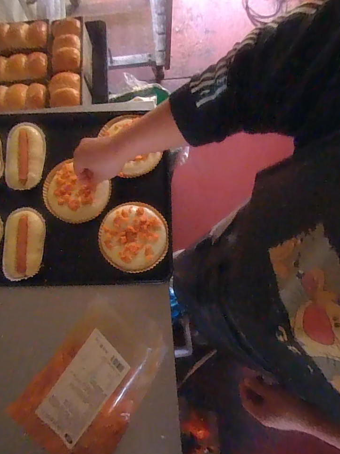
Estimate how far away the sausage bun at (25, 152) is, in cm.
61.6
